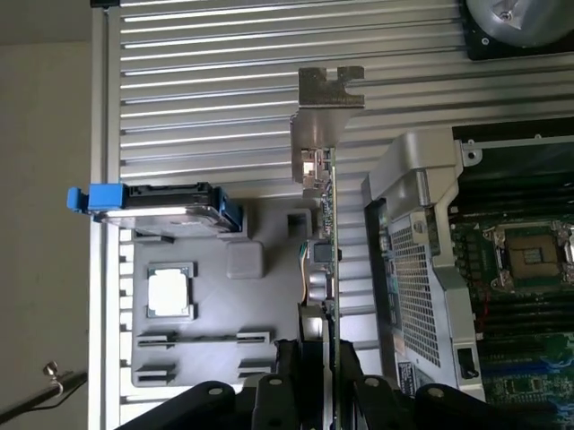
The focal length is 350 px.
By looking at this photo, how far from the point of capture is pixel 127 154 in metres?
0.443

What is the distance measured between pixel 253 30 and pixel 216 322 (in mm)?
379

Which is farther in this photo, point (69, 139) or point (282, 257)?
point (69, 139)

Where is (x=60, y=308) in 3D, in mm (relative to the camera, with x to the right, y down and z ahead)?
(-814, 323, 1260)

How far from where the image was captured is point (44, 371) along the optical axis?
583mm

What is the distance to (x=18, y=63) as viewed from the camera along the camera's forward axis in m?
1.435

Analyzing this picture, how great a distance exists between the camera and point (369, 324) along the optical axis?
40.2cm

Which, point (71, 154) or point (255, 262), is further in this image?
point (71, 154)

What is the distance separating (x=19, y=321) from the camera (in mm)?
1263

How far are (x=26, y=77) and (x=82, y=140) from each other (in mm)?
388

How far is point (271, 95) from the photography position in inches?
17.69

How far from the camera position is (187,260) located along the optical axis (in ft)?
1.349

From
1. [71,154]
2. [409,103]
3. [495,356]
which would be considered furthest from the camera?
[71,154]

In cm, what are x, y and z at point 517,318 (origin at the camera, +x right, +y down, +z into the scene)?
(25.1, 10.8, 38.0)

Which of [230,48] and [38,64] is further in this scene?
[38,64]

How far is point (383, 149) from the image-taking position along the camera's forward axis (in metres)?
0.434

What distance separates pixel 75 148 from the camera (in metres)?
1.354

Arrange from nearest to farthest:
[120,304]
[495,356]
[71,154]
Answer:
[495,356]
[120,304]
[71,154]

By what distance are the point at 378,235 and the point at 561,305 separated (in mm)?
211

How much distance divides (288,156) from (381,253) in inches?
6.33

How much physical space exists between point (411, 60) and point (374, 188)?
0.214 metres

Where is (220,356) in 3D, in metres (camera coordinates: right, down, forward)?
(-0.073, 0.152, 0.391)

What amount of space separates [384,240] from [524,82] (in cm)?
28.8
